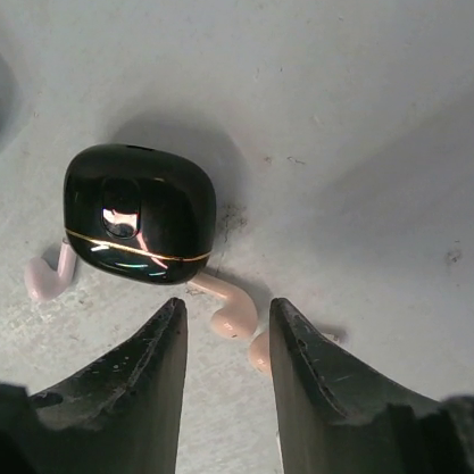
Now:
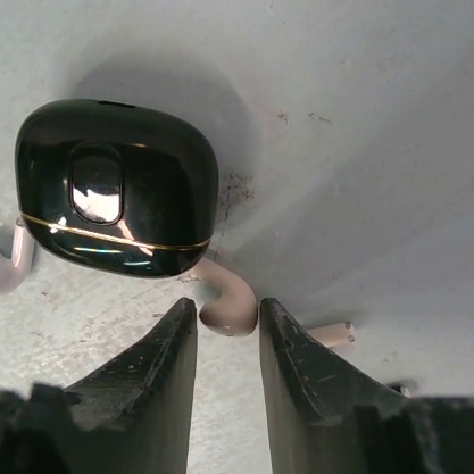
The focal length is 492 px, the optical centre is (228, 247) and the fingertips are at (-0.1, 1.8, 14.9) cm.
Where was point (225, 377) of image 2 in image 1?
[226, 382]
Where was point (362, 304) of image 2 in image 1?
[338, 318]
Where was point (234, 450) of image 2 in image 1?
[235, 454]
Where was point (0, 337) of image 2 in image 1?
[44, 339]
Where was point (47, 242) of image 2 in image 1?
[84, 254]
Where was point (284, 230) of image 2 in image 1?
[272, 252]
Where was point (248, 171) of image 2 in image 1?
[242, 202]
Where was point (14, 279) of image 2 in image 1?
[57, 287]
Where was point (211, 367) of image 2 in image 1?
[214, 372]
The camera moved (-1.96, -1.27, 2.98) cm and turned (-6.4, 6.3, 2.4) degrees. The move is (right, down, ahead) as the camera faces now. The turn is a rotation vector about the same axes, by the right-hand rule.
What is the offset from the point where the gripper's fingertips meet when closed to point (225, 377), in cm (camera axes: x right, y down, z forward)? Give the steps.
In image 1: (226, 382)
Lens distortion: small
With the camera's turn undone = (226, 382) rotated by (6.4, -6.3, -2.4) degrees = (177, 326)
Shift in y = 326 − 377 = -51 px
Pixels from centre = 326 − 247 = 79 px
Depth = (focal length × move down − pixels from centre × move ahead) ÷ shift = (492 × (-1.27) − 79 × 2.98) ÷ (-51) = (-624.84 − 235.42) ÷ (-51) = -860.26 ÷ (-51) = 16.9 cm
Right of the camera = (x − centre x) × depth ÷ focal length = (225 − 228) × 16.9 ÷ 492 = -0.1 cm
Down from the camera = (y − centre y) × depth ÷ focal length = (377 − 247) × 16.9 ÷ 492 = 4.5 cm
From the fingertips = (right, down, depth) − fingertips = (-0.1, 4.5, 16.9) − (-0.1, 1.8, 14.9) = (0.0, 2.7, 2.0) cm
If I closed now, would that point be between the fingertips? no
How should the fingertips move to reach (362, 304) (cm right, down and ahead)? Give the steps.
In image 1: (338, 318)
Lens distortion: small
With the camera's turn undone = (338, 318) rotated by (6.4, -6.3, -2.4) degrees = (283, 258)
Shift in x = 283 − 362 = -79 px
Pixels from centre = 283 − 228 = 55 px
Depth = (focal length × move right − pixels from centre × move ahead) ÷ shift = (492 × (-1.96) − 55 × 2.98) ÷ (-79) = (-964.32 − 163.9) ÷ (-79) = -1128.22 ÷ (-79) = 14.3 cm
Right of the camera = (x − centre x) × depth ÷ focal length = (362 − 228) × 14.3 ÷ 492 = 3.9 cm
Down from the camera = (y − centre y) × depth ÷ focal length = (304 − 247) × 14.3 ÷ 492 = 1.7 cm
From the fingertips = (right, down, depth) − fingertips = (3.9, 1.7, 14.3) − (-0.1, 1.8, 14.9) = (4.0, -0.1, -0.6) cm
If I closed now, would that point be between the fingertips? maybe
